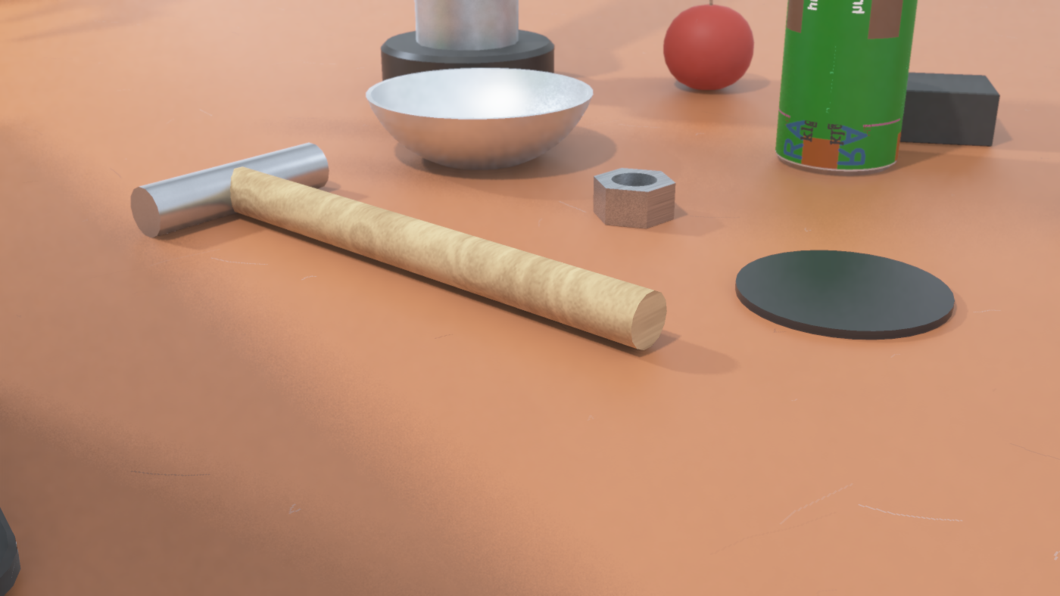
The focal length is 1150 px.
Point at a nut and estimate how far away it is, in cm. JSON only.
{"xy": [634, 197], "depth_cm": 59.5}
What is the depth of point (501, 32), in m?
0.873
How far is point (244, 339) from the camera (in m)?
0.475
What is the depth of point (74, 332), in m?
0.482
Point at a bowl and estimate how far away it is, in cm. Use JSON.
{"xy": [479, 101], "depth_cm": 77.3}
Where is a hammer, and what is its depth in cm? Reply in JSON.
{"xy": [400, 242], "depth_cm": 52.9}
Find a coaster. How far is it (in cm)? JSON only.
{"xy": [844, 294], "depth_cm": 50.8}
